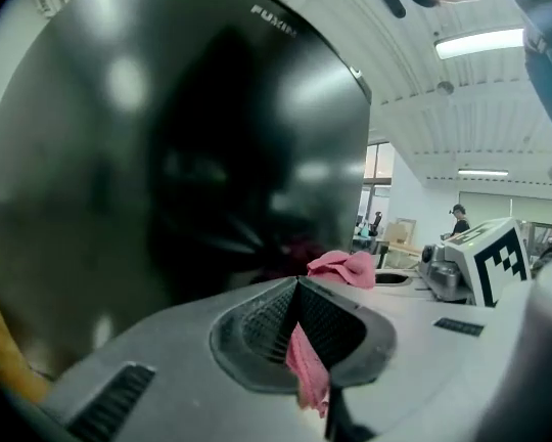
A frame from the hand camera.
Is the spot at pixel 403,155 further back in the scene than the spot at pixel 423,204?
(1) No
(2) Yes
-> (1)
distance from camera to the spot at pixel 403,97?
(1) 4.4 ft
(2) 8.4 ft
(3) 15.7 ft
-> (1)
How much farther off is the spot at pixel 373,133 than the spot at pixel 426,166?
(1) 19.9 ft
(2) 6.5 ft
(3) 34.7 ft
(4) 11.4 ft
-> (2)
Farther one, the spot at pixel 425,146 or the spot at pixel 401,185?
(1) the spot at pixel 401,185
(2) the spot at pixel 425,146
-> (1)
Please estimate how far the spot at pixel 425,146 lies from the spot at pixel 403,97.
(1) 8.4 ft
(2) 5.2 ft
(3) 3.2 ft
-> (2)
